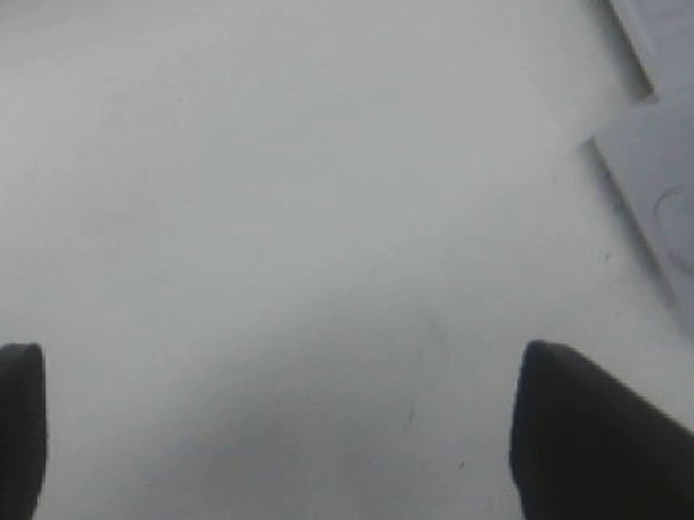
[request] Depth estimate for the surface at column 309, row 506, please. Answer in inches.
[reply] 11.9
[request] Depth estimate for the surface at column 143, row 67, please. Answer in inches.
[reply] 11.3
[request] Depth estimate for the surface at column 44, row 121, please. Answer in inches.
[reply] 10.9
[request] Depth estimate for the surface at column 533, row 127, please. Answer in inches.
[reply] 13.1
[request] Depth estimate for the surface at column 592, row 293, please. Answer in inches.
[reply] 13.3
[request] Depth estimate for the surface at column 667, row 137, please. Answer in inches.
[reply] 11.1
